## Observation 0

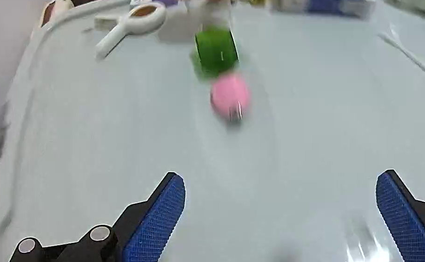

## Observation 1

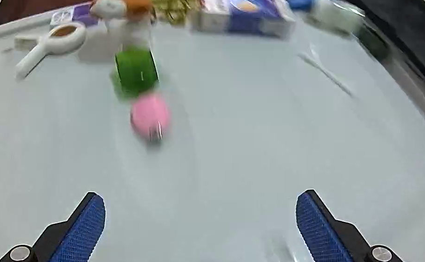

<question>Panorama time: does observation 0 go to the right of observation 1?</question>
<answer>no</answer>
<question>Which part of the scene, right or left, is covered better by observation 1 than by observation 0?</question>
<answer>right</answer>
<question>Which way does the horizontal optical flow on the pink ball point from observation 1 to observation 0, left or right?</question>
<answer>right</answer>
